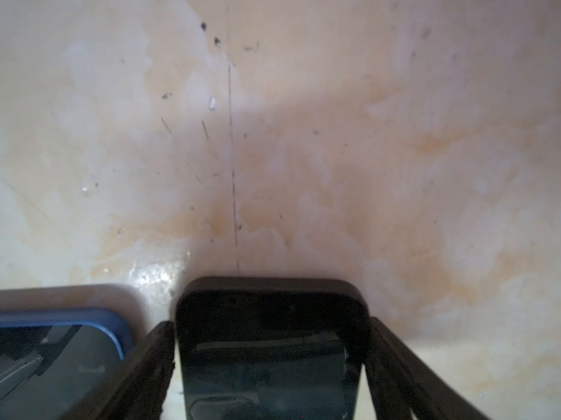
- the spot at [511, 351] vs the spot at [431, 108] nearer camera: the spot at [431, 108]
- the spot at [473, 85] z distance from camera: 8.0 centimeters
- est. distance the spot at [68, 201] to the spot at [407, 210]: 12.4 centimeters
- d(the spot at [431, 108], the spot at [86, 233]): 12.9 centimeters
